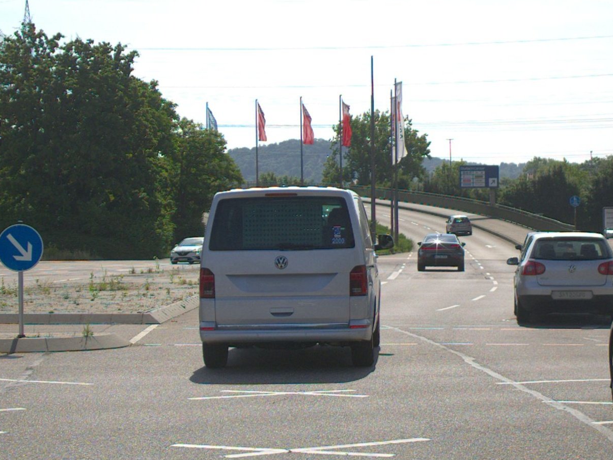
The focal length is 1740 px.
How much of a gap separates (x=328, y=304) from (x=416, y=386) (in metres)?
1.71

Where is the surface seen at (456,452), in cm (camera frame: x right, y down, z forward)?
(97, 142, 1121)

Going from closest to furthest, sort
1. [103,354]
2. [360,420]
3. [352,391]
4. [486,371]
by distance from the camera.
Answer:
[360,420] → [352,391] → [486,371] → [103,354]

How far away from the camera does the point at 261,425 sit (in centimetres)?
1292

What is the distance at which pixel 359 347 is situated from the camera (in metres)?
18.0

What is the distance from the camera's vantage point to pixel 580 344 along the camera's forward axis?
22703 mm

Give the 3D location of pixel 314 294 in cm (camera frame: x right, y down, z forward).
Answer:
(8, 64, 1757)

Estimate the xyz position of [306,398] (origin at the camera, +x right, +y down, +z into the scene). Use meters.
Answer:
(0.00, 1.44, 14.98)

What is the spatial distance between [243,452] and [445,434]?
160 cm

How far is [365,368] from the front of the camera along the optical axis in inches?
726

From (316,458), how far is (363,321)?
663 centimetres

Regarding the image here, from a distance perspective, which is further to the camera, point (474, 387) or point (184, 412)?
point (474, 387)

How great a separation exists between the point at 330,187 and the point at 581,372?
3.17 m

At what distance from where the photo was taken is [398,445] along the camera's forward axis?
11575mm

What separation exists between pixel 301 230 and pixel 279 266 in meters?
0.42

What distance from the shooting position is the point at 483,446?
451 inches

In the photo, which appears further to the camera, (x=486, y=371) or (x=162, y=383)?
(x=486, y=371)

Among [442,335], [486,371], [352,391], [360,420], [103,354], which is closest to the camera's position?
[360,420]

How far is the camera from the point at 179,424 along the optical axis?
13095mm

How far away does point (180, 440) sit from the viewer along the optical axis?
476 inches

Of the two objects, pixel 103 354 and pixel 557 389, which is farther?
pixel 103 354

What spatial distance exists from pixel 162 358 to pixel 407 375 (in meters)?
3.80

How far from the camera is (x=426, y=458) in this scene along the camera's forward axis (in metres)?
10.9
